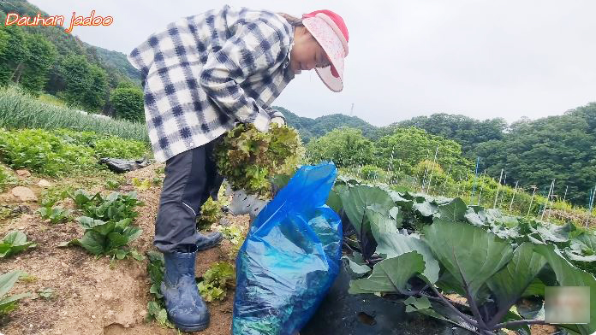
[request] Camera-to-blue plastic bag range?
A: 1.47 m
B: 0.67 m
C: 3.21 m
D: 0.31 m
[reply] A
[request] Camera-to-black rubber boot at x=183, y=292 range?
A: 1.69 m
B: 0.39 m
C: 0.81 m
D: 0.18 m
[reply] A
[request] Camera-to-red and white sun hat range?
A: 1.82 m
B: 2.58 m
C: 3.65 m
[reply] A
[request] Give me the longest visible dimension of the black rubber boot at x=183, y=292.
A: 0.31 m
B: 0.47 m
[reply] A
